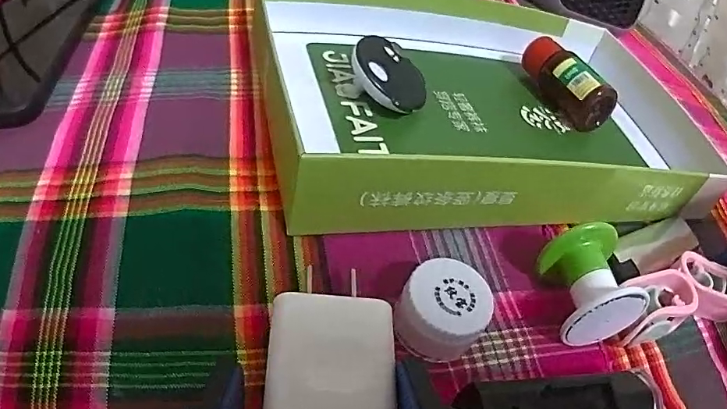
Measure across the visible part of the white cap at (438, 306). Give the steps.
Real size ~ 2.6 cm
Endpoints: (405, 282), (480, 337)
Size in the image = sqrt((480 - 405)**2 + (337 - 282)**2) = 93 px
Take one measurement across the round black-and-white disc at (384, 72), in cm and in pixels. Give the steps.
Real size ~ 4.1 cm
Endpoints: (353, 46), (423, 106)
Size in the image = sqrt((423 - 353)**2 + (106 - 46)**2) = 92 px
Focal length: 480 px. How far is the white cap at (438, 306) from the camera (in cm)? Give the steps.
Distance = focal length * real size / size in the image = 480 * 2.6 / 93 = 13.4 cm
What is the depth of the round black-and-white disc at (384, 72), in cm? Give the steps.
Distance = focal length * real size / size in the image = 480 * 4.1 / 92 = 21.4 cm
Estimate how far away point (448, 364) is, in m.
0.140
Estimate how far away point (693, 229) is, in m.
0.203
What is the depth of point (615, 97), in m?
0.216
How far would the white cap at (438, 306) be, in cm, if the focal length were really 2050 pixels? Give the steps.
Distance = focal length * real size / size in the image = 2050 * 2.6 / 93 = 57.3 cm
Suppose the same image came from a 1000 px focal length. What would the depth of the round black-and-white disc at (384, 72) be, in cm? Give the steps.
Distance = focal length * real size / size in the image = 1000 * 4.1 / 92 = 44.6 cm
